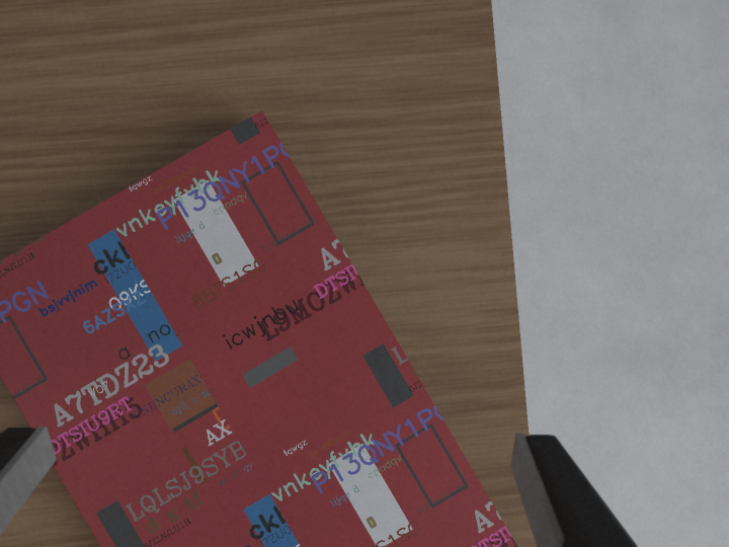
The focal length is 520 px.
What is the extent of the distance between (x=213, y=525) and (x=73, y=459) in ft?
0.20

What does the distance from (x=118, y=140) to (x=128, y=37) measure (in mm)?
44

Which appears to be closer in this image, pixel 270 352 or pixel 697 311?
pixel 270 352

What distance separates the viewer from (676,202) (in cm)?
22.7

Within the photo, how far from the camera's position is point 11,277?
0.20 meters

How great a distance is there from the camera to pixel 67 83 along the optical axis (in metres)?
0.22

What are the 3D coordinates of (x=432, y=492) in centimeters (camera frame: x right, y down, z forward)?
(2.7, 8.6, 20.4)

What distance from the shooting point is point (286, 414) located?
0.667ft

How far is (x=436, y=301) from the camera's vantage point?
0.733 ft

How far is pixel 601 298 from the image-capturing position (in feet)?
0.74

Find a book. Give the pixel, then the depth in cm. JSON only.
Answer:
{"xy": [228, 370], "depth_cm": 20.3}

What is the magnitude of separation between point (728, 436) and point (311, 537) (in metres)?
0.18

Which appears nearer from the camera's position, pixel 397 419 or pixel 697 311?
pixel 397 419

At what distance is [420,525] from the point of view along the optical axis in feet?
0.67

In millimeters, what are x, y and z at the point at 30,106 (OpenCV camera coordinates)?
(-142, -71, 220)

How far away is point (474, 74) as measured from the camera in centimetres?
22.5

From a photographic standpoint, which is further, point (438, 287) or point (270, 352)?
point (438, 287)

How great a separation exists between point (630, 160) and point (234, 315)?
0.594 feet
